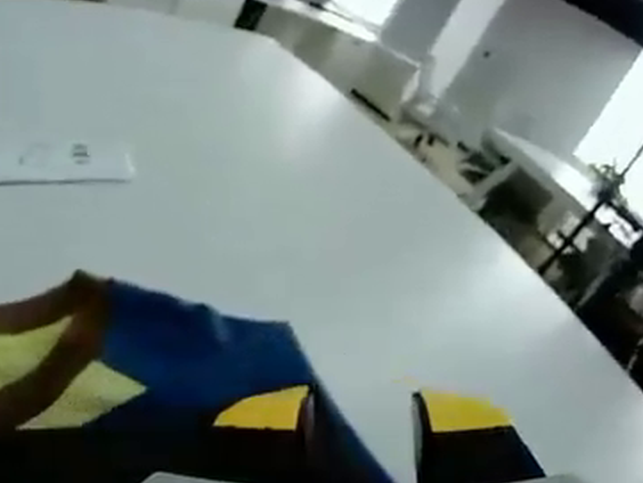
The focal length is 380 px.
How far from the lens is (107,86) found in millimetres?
322

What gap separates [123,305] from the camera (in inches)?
6.48

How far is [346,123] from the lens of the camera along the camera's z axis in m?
0.55

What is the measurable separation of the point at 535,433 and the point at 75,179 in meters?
0.37

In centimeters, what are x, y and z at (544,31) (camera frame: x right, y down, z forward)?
(262.7, -255.5, 346.3)

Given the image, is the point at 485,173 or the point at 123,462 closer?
the point at 123,462

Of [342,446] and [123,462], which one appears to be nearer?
[123,462]

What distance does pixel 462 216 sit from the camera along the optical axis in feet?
1.55

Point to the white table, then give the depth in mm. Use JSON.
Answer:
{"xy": [130, 223], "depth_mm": 214}

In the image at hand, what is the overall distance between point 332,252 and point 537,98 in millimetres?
4522

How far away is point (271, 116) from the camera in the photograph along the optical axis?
44.0 cm

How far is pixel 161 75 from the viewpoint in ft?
1.29

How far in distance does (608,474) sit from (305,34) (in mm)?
2997

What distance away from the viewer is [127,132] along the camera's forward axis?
28.1 cm

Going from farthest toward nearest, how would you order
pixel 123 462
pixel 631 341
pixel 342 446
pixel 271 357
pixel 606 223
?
pixel 606 223, pixel 631 341, pixel 271 357, pixel 342 446, pixel 123 462

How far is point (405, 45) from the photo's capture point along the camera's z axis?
11.880 feet

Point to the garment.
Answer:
(41, 437)

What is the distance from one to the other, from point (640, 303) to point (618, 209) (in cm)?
55.1

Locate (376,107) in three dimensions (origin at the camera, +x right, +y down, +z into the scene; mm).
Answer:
(490, -1222, 3282)
